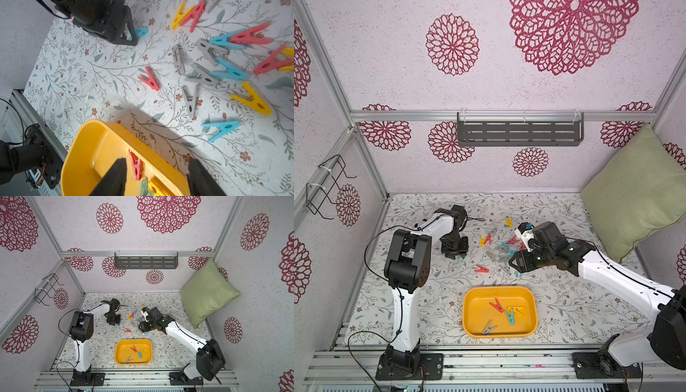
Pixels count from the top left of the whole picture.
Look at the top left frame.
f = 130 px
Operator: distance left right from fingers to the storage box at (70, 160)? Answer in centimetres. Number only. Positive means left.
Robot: +17.6
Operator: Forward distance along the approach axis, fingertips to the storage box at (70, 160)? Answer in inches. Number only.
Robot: 4.4
